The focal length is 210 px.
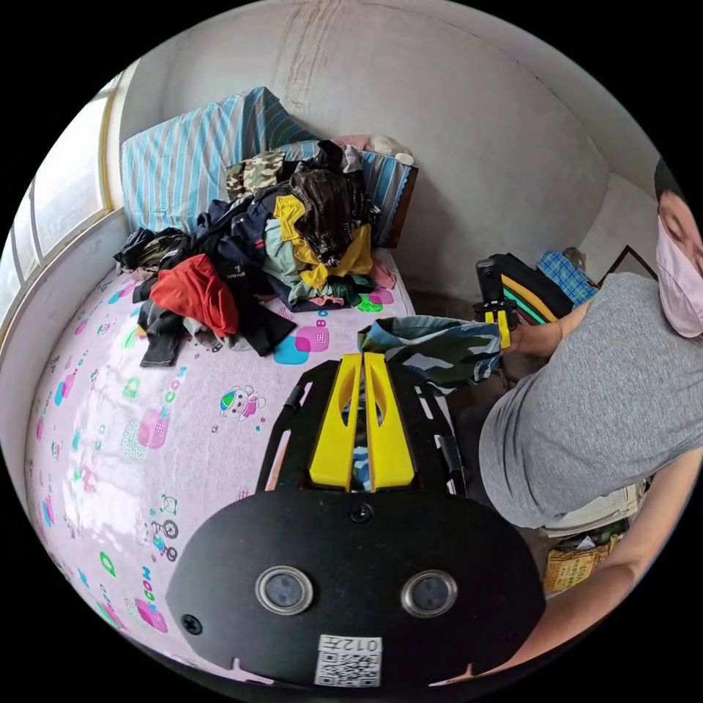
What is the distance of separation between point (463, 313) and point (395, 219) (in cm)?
196.8

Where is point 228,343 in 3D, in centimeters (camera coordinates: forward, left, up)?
(67.3, 45.8, 5.1)

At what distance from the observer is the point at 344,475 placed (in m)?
0.062

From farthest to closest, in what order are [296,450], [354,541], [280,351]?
[280,351] > [296,450] > [354,541]

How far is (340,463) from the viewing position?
0.216 feet

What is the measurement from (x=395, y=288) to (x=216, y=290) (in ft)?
2.909

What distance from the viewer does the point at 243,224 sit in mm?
755

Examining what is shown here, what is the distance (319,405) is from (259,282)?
0.925 m

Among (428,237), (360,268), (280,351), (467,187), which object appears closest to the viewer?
(280,351)

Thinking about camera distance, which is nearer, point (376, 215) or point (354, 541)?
point (354, 541)

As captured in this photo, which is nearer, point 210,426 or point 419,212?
point 210,426

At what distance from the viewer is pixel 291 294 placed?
0.824m

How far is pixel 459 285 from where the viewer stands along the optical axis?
8.584 ft

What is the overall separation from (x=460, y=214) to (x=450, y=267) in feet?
2.398

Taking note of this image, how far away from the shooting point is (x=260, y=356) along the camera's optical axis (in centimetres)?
69.0

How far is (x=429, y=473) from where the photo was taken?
61 mm

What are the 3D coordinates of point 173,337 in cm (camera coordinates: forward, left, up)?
(62.7, 71.6, 7.8)

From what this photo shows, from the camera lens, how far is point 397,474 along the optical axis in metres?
0.063

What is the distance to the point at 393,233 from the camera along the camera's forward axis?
1.376m

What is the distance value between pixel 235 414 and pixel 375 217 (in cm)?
106.6

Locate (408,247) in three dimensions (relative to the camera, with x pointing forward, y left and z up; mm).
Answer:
(2177, -641, 1277)

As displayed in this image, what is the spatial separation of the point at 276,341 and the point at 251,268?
0.358 m

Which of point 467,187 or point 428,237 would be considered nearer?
point 467,187
